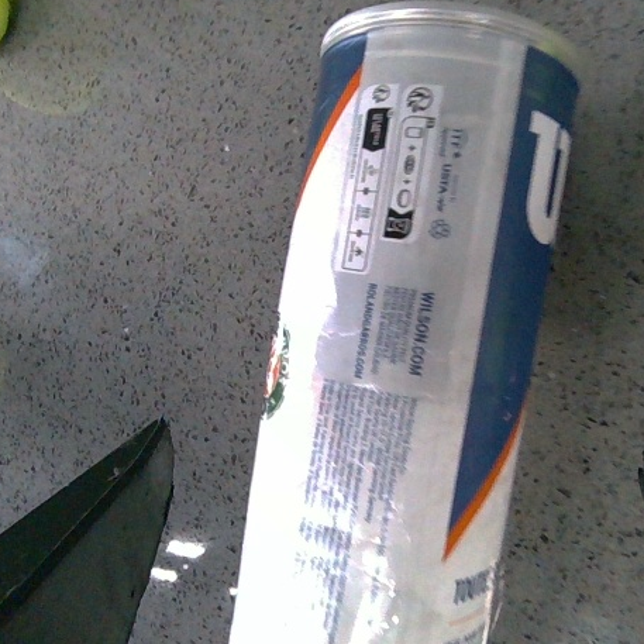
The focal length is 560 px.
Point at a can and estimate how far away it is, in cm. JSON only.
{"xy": [399, 372], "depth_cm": 13.1}
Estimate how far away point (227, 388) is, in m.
0.229
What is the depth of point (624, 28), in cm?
17.9
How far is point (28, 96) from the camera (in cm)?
28.0
